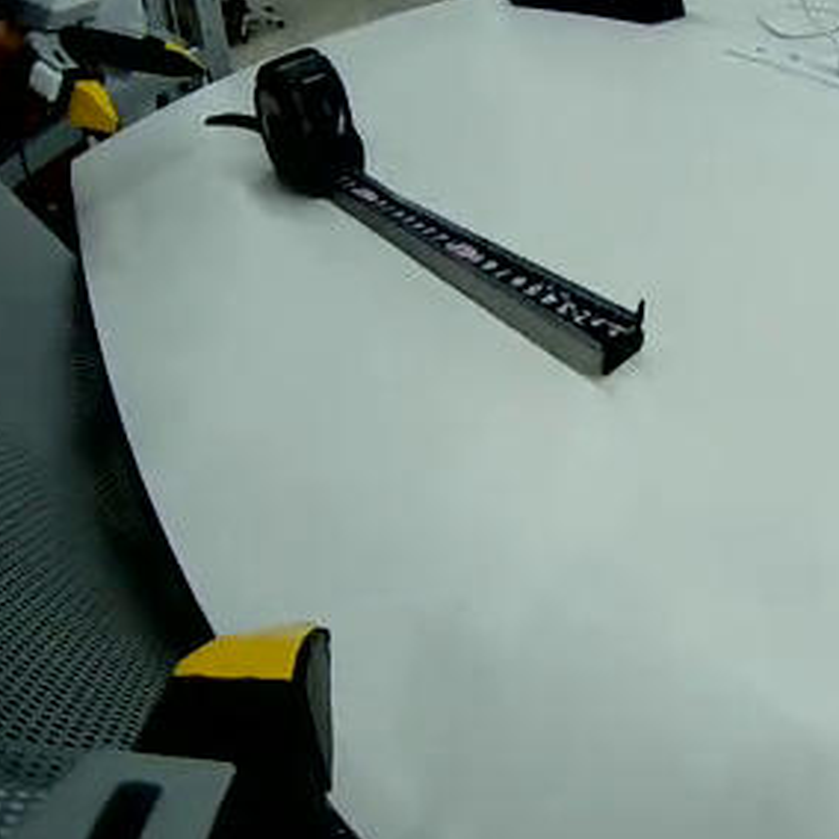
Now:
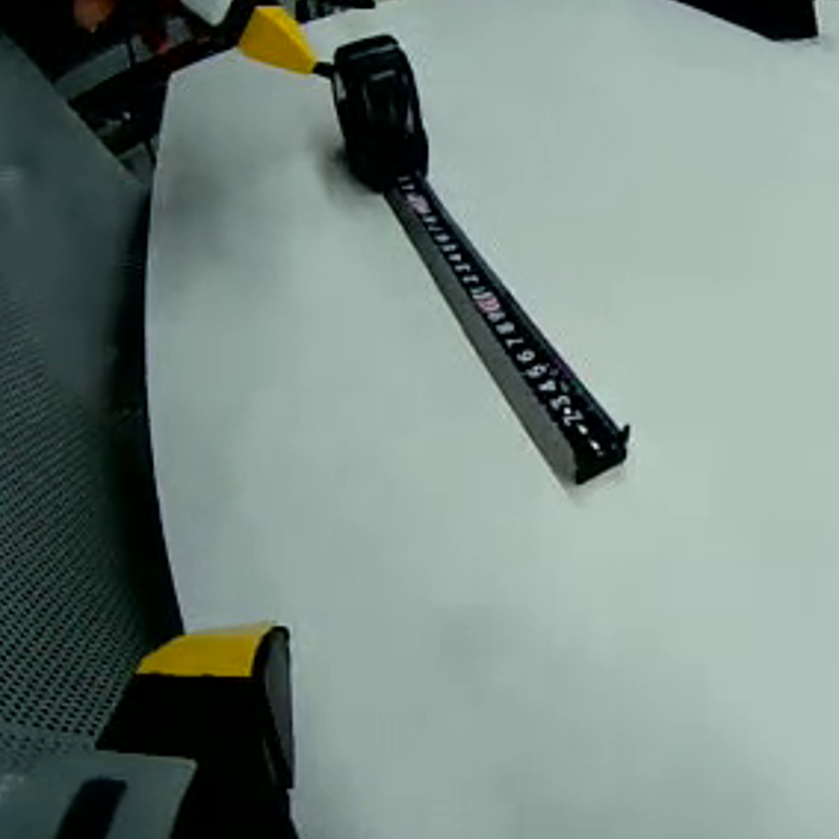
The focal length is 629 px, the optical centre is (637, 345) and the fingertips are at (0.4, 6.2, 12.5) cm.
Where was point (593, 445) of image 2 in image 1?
[611, 333]
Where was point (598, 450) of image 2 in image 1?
[618, 336]
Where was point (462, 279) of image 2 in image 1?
[429, 240]
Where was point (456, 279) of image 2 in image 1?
[423, 242]
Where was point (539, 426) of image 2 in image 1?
[547, 334]
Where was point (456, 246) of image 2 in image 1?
[415, 217]
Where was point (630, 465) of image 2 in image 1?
[649, 349]
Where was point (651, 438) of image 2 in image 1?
[656, 328]
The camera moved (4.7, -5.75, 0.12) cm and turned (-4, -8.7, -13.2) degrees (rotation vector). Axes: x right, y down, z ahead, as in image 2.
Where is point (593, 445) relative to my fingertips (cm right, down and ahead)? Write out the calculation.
In image 1: (611, 333)
Lens distortion: small
Without the rotation = (611, 333) rotated by (4, 8.7, 13.2) degrees = (715, 294)
Parallax in y = 294 - 445 = -151 px
Pixels from centre = 294 - 345 = -51 px
Depth = (focal length * move down - pixels from centre * move ahead) / parallax = (629 * (-5.75) - (-51) * 0.12) / (-151) = (-3616.75 - (-6.12)) / (-151) = -3610.63 / (-151) = 23.9 cm
Right of the camera = (x - centre x) * depth / focal length = (593 - 637) * 23.9 / 629 = -1.7 cm
Down from the camera = (y - centre y) * depth / focal length = (445 - 345) * 23.9 / 629 = 3.8 cm
From the fingertips = (right, down, depth) - fingertips = (-1.7, 3.8, 23.9) - (0.4, 6.2, 12.5) = (-2.1, -2.4, 11.4) cm
Would the fingertips close on that exact spot? no
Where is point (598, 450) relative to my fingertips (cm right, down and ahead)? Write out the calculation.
In image 1: (618, 336)
Lens distortion: small
Without the rotation = (618, 336) rotated by (4, 8.7, 13.2) degrees = (721, 299)
Parallax in y = 299 - 450 = -151 px
Pixels from centre = 299 - 345 = -46 px
Depth = (focal length * move down - pixels from centre * move ahead) / parallax = (629 * (-5.75) - (-46) * 0.12) / (-151) = (-3616.75 - (-5.52)) / (-151) = -3611.23 / (-151) = 23.9 cm
Right of the camera = (x - centre x) * depth / focal length = (598 - 637) * 23.9 / 629 = -1.5 cm
Down from the camera = (y - centre y) * depth / focal length = (450 - 345) * 23.9 / 629 = 4.0 cm
From the fingertips = (right, down, depth) - fingertips = (-1.5, 4.0, 23.9) - (0.4, 6.2, 12.5) = (-1.9, -2.2, 11.4) cm
Would the fingertips close on that exact spot? no
